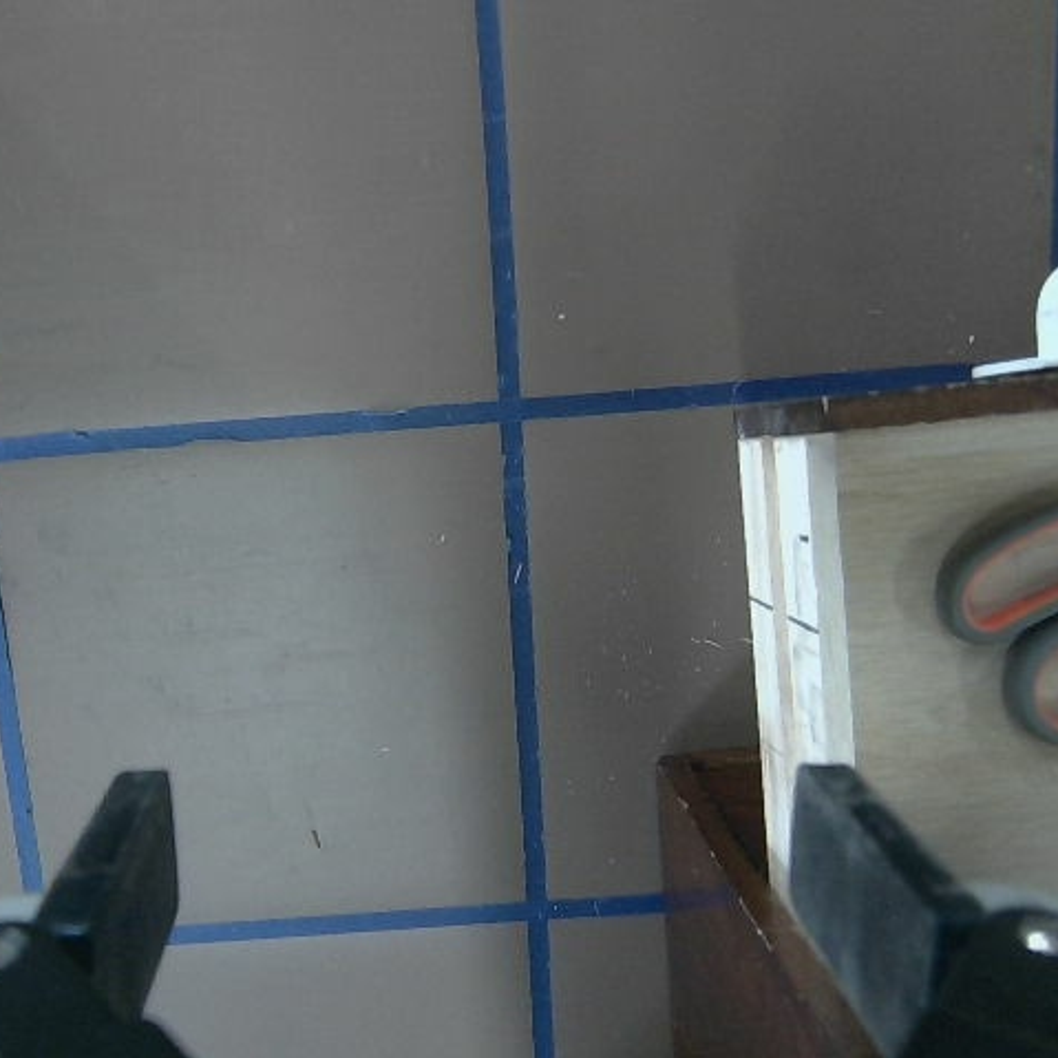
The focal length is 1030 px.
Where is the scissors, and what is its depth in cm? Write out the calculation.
Location: (1017, 584)
Edges: (1017, 520), (1017, 718)
Span in pixels = 718 - 520 = 198 px
Actual span ≈ 6.6 cm
Distance = focal length · actual span / span in pixels = 1030 · 6.6 / 198 = 34.3 cm
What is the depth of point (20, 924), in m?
0.10
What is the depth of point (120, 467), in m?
0.45
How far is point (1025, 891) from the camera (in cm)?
34.7
